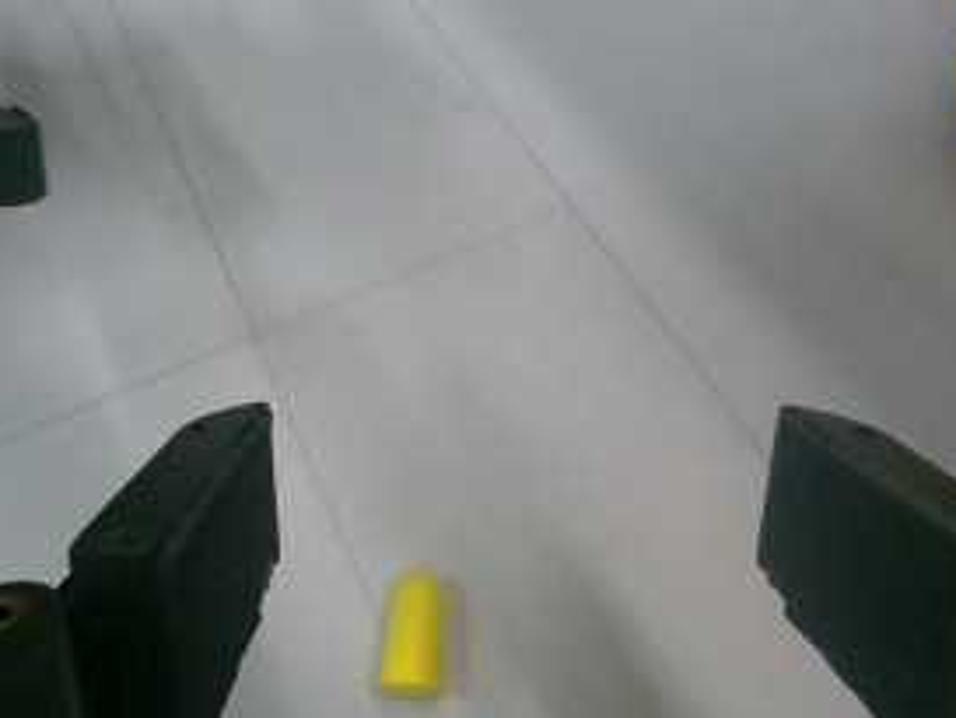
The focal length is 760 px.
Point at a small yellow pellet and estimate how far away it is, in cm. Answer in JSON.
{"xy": [411, 635], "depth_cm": 14.6}
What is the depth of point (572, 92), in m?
0.23
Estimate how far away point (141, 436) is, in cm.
18.5
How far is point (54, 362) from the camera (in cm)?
19.7
